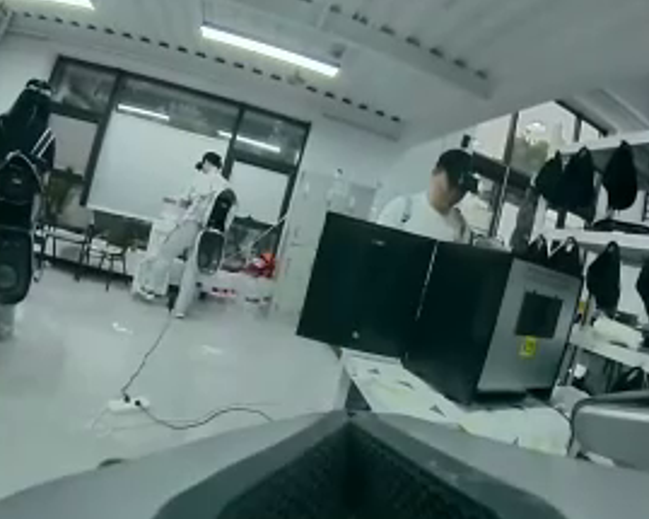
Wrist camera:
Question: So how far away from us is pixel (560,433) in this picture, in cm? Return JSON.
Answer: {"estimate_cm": 100.5}

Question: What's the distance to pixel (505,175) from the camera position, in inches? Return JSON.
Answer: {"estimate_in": 219.3}

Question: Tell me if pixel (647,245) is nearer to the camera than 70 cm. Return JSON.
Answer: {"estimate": false}

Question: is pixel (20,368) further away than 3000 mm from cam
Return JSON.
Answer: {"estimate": false}

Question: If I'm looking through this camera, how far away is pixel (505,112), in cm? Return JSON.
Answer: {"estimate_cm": 337.6}

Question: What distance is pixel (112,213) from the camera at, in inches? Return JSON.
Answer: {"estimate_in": 165.0}

